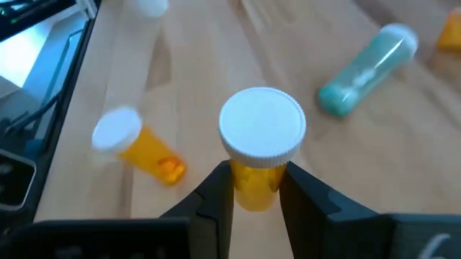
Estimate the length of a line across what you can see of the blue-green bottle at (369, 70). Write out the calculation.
True size ≈ 2.1 cm
Opposite edges: (356, 57), (380, 81)
Size in pixels = √((380 - 356)² + (81 - 57)²) = 34 px
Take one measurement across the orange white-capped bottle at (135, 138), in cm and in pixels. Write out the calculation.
True size ≈ 6.3 cm
Opposite edges: (99, 120), (184, 163)
Size in pixels = √((184 - 99)² + (163 - 120)²) = 95 px
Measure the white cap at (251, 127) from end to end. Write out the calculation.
True size ≈ 2.5 cm
Opposite edges: (219, 127), (305, 127)
Size in pixels = 305 - 219 = 86 px
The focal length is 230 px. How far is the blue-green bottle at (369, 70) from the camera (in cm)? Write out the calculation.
Distance = focal length × true size / size in pixels = 230 × 2.1 / 34 = 14.2 cm
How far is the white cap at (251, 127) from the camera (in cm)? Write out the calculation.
Distance = focal length × true size / size in pixels = 230 × 2.5 / 86 = 6.7 cm
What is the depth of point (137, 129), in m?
0.122
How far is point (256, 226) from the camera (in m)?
0.130
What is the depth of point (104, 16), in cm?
37.4
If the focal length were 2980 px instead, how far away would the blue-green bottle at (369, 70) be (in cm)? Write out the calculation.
Distance = focal length × true size / size in pixels = 2980 × 2.1 / 34 = 184.1 cm
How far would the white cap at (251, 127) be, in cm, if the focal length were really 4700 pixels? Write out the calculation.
Distance = focal length × true size / size in pixels = 4700 × 2.5 / 86 = 136.6 cm
